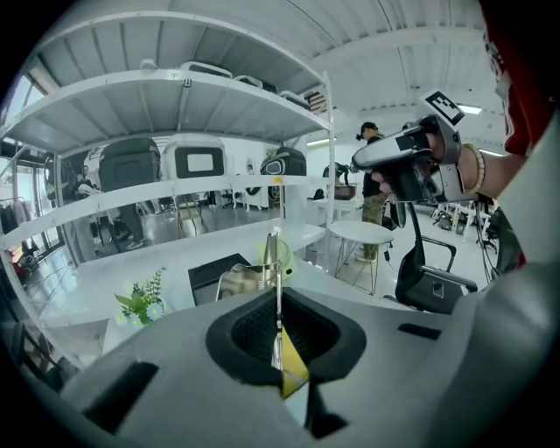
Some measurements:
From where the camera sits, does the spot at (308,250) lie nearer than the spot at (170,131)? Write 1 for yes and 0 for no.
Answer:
0
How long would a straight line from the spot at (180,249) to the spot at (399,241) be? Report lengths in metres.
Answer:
3.12 metres
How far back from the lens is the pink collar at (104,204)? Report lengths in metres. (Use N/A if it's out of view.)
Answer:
N/A
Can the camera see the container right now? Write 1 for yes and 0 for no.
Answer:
1
